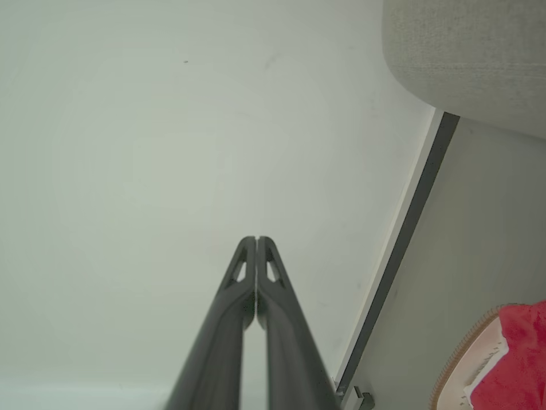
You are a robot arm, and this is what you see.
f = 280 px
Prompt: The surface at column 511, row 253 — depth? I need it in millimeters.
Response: roughly 507 mm

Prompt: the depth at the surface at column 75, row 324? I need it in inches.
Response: roughly 30.9 in

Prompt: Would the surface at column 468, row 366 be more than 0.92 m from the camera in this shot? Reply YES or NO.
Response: NO

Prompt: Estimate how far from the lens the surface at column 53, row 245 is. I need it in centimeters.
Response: roughly 66.8 cm

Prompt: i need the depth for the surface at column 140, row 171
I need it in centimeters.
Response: roughly 62.1 cm

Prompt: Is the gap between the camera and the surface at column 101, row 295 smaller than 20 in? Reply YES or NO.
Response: NO

